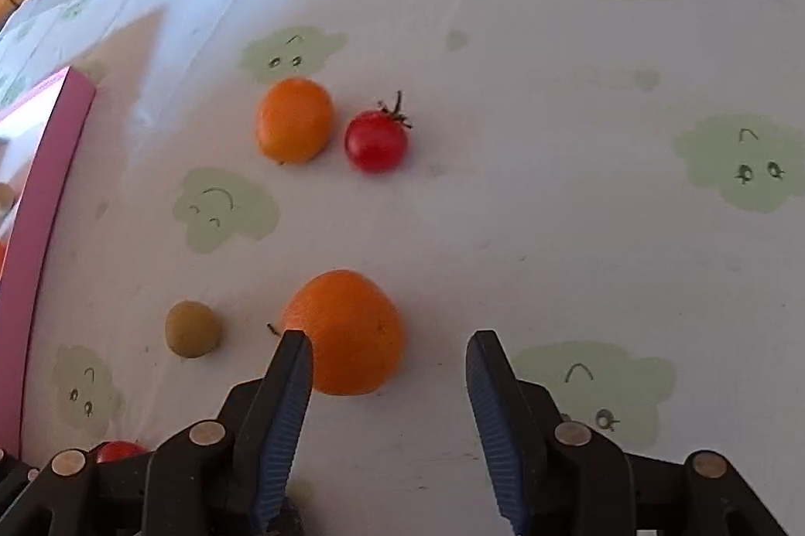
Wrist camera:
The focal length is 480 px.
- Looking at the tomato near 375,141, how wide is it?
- 2.8 cm
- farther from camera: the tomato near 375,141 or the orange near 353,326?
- The tomato
